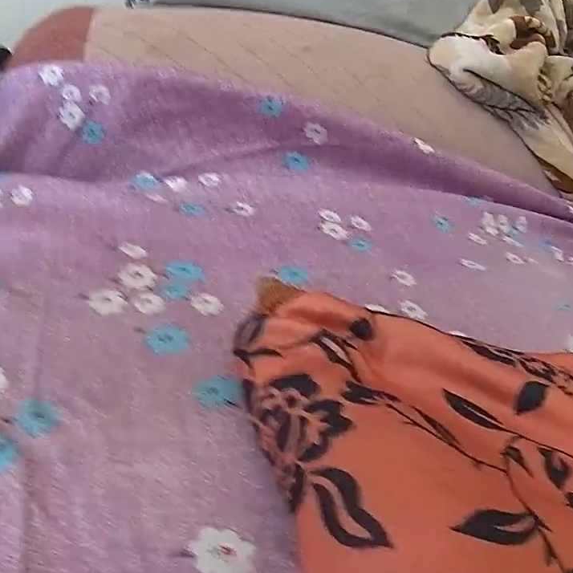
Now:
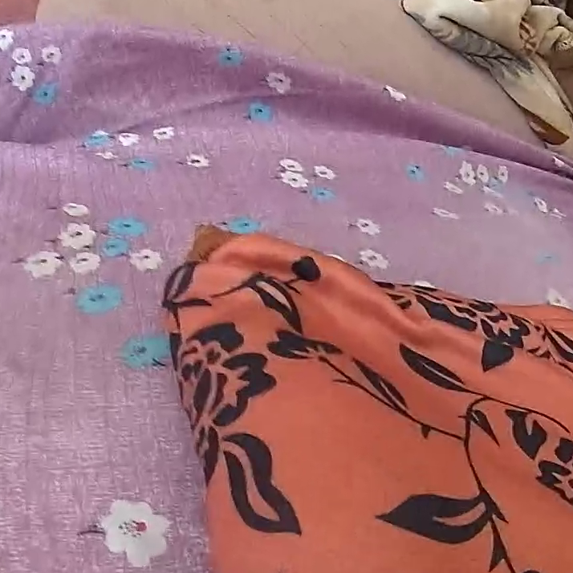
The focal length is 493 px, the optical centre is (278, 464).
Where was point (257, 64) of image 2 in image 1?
[295, 114]
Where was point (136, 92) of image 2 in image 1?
[181, 137]
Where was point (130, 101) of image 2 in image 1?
[174, 145]
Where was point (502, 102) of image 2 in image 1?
[520, 152]
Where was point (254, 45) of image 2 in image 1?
[292, 95]
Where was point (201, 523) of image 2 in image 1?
[285, 549]
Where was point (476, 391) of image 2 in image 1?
[512, 430]
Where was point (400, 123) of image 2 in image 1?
[426, 174]
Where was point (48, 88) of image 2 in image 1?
[96, 127]
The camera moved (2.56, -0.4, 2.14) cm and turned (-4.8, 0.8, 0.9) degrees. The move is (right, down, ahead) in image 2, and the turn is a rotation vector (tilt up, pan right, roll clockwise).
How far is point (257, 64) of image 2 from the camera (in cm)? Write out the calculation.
Match in image 1: (295, 114)
Lens distortion: too large to triangulate
Depth ~ 34.7 cm
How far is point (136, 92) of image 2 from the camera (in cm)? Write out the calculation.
Match in image 1: (181, 137)
Lens distortion: too large to triangulate
Depth ~ 34.7 cm
